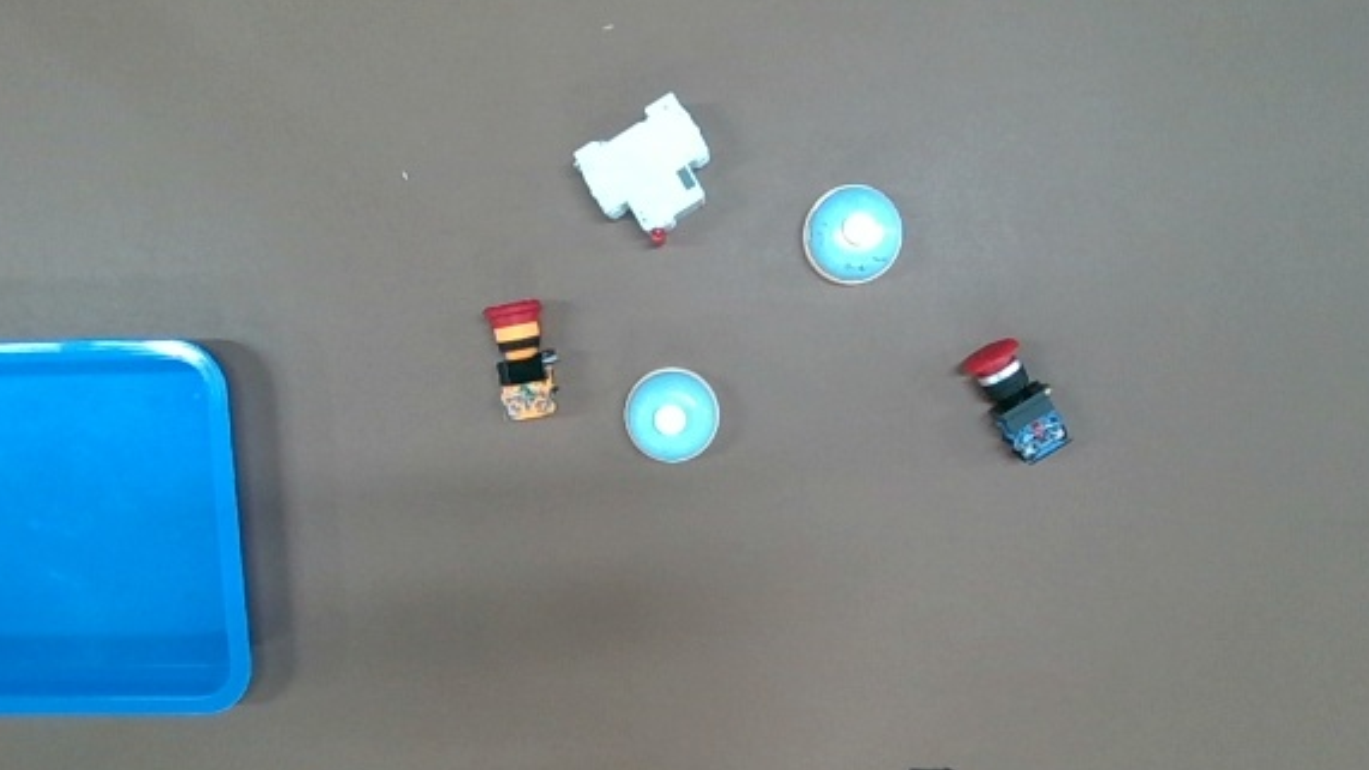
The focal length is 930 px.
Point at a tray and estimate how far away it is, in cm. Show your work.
Location: (80, 483)
Edge pixels: (87, 341), (87, 711)
Span in pixels = 711 - 341 = 370 px
Physical span ≈ 26.4 cm
Distance = focal length × physical span / span in pixels = 930 × 26.4 / 370 = 66.4 cm
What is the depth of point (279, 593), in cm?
66.8
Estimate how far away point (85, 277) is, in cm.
64.2
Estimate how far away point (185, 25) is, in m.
0.616
